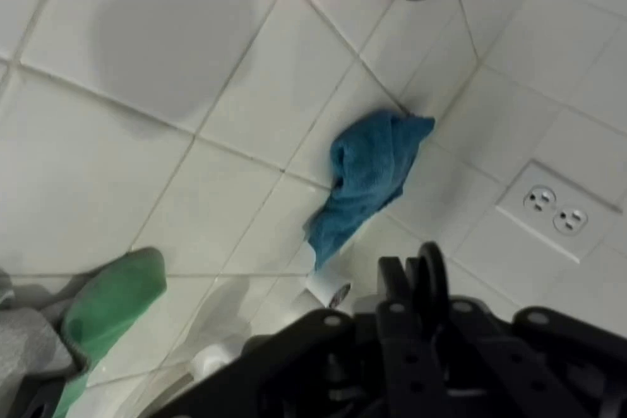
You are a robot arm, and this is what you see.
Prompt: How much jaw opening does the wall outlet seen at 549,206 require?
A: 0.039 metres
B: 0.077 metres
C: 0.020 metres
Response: B: 0.077 metres

